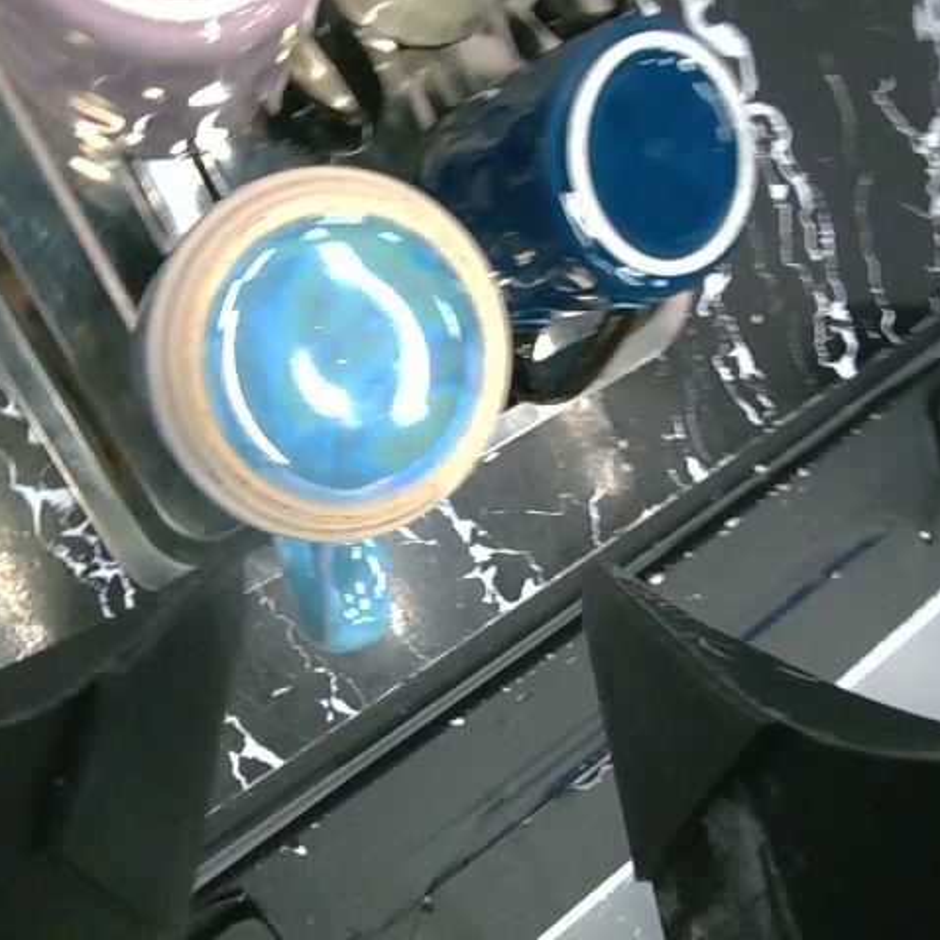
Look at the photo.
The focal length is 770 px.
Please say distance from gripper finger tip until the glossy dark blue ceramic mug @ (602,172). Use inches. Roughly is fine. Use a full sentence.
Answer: The gap between the jaw tips and the glossy dark blue ceramic mug @ (602,172) is about 6 inches.
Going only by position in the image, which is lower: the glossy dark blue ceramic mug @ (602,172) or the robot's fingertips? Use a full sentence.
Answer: In the image, the robot's fingertips appear lower than the glossy dark blue ceramic mug @ (602,172).
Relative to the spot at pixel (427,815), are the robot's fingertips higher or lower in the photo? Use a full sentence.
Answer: The robot's fingertips are higher in the photo.
